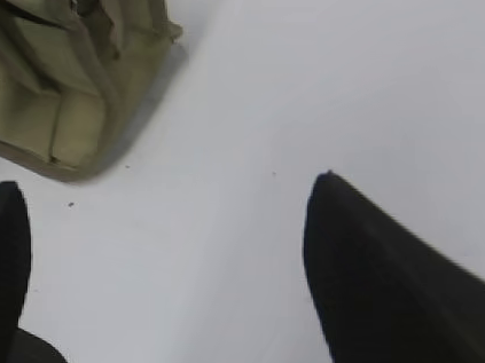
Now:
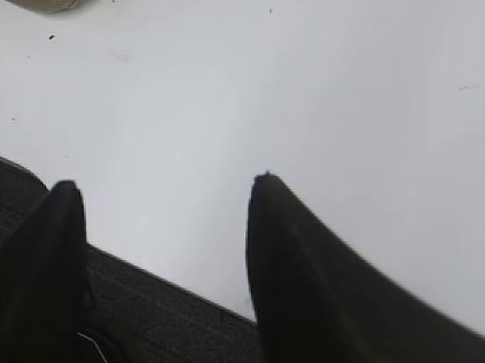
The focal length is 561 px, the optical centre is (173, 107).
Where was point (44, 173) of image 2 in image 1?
[63, 345]
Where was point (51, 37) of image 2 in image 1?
[70, 204]
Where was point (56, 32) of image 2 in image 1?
[76, 199]
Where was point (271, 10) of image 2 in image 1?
[273, 173]
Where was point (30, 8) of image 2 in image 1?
[51, 176]
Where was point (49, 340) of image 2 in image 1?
on the gripper
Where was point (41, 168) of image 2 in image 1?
[60, 341]
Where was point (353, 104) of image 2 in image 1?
hidden
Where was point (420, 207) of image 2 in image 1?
out of view
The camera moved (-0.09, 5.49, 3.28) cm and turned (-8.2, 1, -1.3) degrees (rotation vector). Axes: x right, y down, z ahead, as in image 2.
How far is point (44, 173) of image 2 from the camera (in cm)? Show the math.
Same point in image 1: (63, 345)
Lens distortion: small
Corrected for the turn = (63, 345) rotated by (8.2, -1, 1.3) degrees = (54, 253)
Disparity in y = 253 - 173 = 80 px
Pixels from centre = 253 - 107 = 146 px
Depth = (focal length * move down - pixels from centre * move ahead) / disparity = (561 * 5.49 - 146 * 3.28) / 80 = (3079.89 - 478.88) / 80 = 2601.01 / 80 = 32.5 cm
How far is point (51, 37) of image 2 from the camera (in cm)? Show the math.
Same point in image 1: (70, 204)
Lens distortion: small
Corrected for the turn = (70, 204) rotated by (8.2, -1, 1.3) degrees = (60, 121)
Disparity in y = 121 - 37 = 84 px
Pixels from centre = 121 - 107 = 14 px
Depth = (focal length * move down - pixels from centre * move ahead) / disparity = (561 * 5.49 - 14 * 3.28) / 84 = (3079.89 - 45.92) / 84 = 3033.97 / 84 = 36.1 cm
